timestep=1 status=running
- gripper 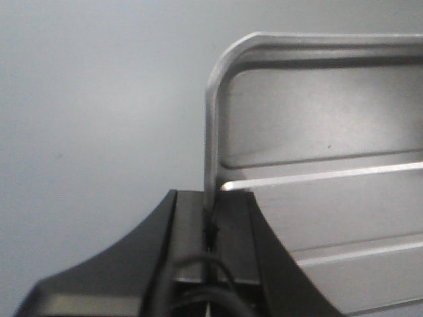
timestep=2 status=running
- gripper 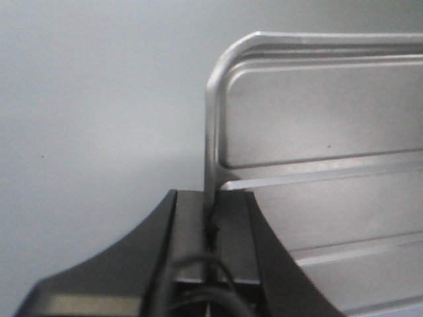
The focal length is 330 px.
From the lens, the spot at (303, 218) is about 15.0 centimeters away.
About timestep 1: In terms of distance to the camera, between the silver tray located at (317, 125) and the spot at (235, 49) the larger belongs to the silver tray located at (317, 125).
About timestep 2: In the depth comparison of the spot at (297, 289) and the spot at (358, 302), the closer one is the spot at (297, 289).
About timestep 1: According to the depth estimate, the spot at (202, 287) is 8.2 centimeters from the camera.
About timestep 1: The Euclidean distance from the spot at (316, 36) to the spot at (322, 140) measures 5.2 centimeters.
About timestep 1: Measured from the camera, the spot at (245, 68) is 13.3 centimeters away.
